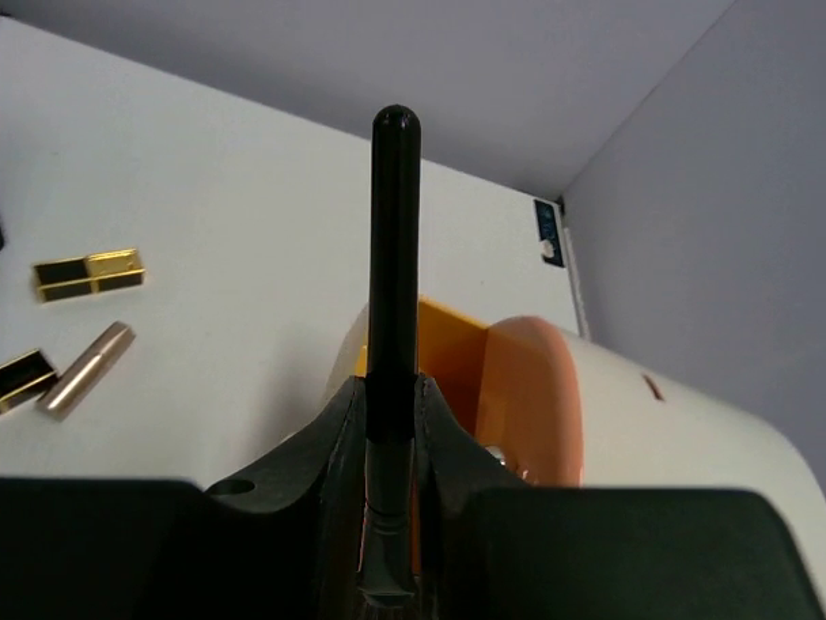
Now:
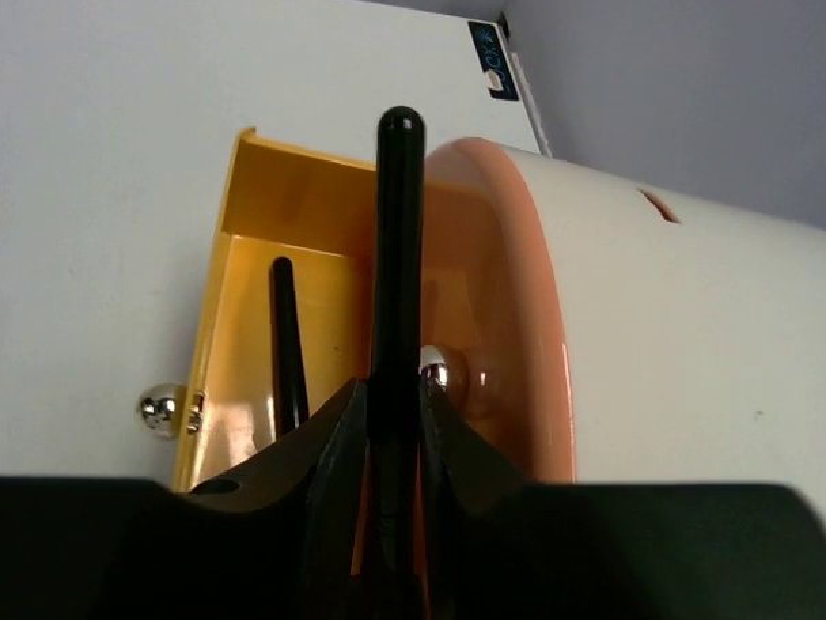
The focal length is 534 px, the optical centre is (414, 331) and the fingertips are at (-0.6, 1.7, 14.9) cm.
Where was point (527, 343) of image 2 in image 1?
[560, 458]
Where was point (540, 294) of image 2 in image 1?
[571, 428]
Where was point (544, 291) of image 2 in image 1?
[573, 427]
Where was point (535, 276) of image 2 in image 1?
[569, 416]
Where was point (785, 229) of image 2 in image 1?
[741, 419]
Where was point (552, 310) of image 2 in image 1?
[577, 441]
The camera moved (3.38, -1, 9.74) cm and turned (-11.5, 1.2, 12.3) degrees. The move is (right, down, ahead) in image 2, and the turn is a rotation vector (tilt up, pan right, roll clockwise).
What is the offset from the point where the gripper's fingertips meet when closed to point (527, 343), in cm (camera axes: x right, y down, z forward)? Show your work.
In image 1: (560, 458)
Lens distortion: small
Without the rotation = (560, 458) rotated by (11.5, -1.2, -12.3) degrees = (557, 317)
Shift in x = 557 − 527 = 30 px
Pixels from centre = 557 − 414 = 143 px
Depth = (focal length × move right − pixels from centre × move ahead) / shift = (534 × 3.38 − 143 × 9.74) / 30 = (1804.92 − 1392.82) / 30 = 412.1 / 30 = 13.7 cm
Right of the camera = (x − centre x) × depth / focal length = (527 − 414) × 13.7 / 534 = 2.9 cm
Down from the camera = (y − centre y) × depth / focal length = (343 − 331) × 13.7 / 534 = 0.3 cm
Offset = (right, down, depth) − fingertips = (2.9, 0.3, 13.7) − (-0.6, 1.7, 14.9) = (3.5, -1.4, -1.2) cm
Is that point where the fingertips would close? no
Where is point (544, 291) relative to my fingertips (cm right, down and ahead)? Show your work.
In image 1: (573, 427)
Lens distortion: small, but the point shifts too little to triangulate reliably
Estimated depth ≈ 13.3 cm
Right of the camera = (x − centre x) × depth / focal length = (544 − 414) × 13.3 / 534 = 3.2 cm
Down from the camera = (y − centre y) × depth / focal length = (291 − 331) × 13.3 / 534 = -1.0 cm
Offset = (right, down, depth) − fingertips = (3.2, -1.0, 13.3) − (-0.6, 1.7, 14.9) = (3.8, -2.7, -1.6) cm
Is that point where the fingertips would close? no
